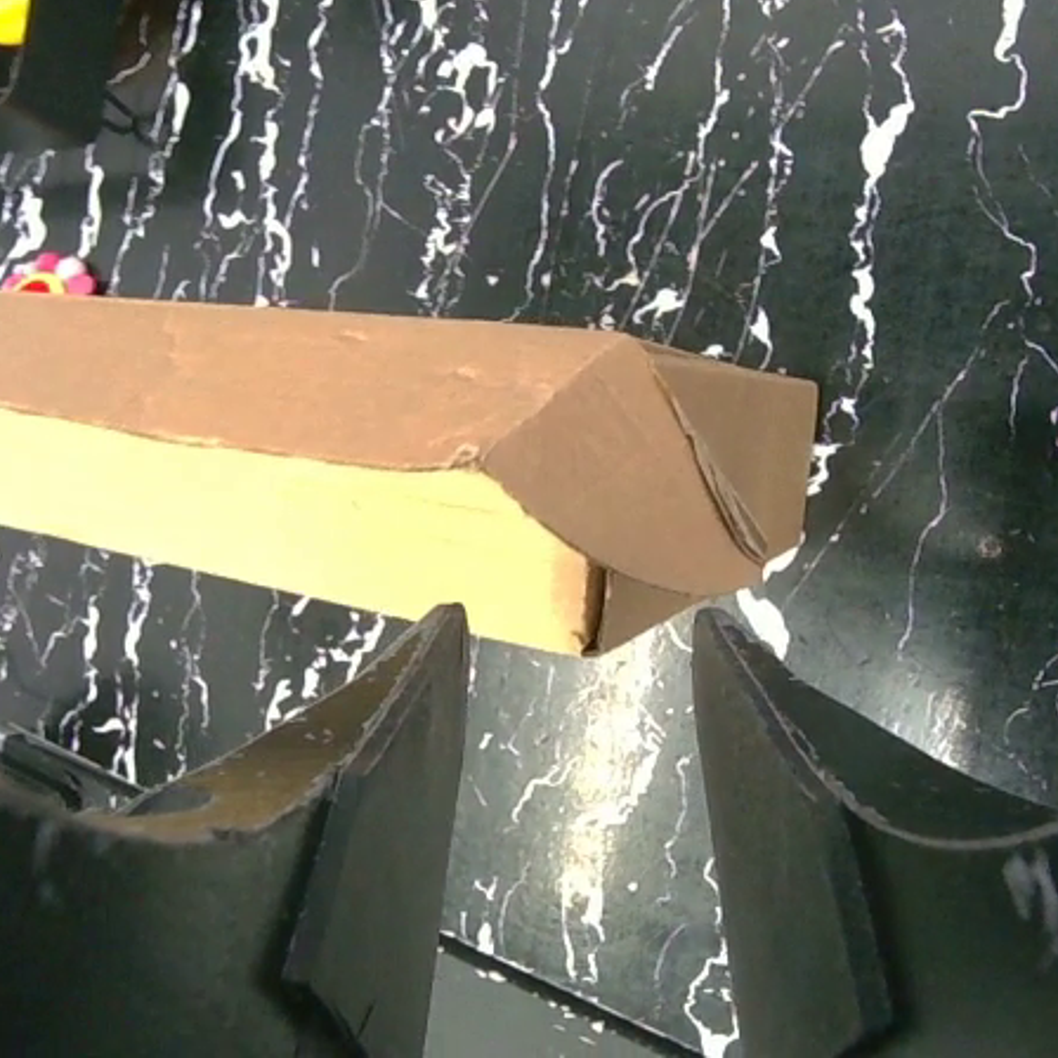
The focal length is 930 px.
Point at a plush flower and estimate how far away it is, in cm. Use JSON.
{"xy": [55, 272], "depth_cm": 51.0}
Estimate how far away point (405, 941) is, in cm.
9.8
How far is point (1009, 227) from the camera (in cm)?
32.0
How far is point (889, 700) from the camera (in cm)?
33.3
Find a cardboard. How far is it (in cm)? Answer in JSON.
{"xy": [575, 485], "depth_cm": 15.5}
